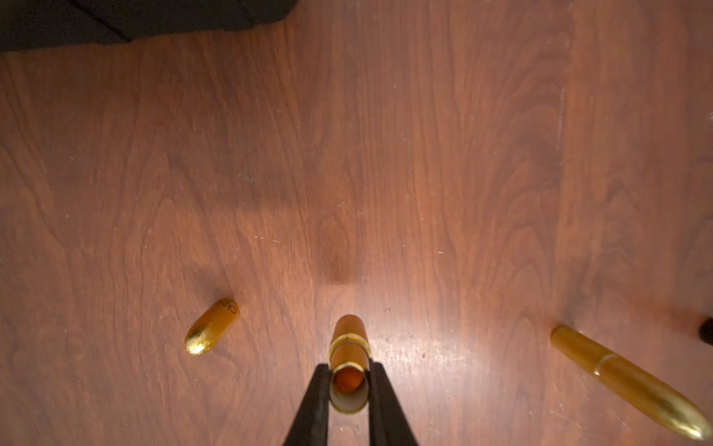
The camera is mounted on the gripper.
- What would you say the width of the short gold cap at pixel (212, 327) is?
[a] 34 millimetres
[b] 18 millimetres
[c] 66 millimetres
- [b]
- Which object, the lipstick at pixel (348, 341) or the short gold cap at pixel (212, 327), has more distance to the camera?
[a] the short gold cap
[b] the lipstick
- [a]
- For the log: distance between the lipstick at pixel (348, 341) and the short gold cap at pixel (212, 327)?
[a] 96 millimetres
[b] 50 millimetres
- [a]
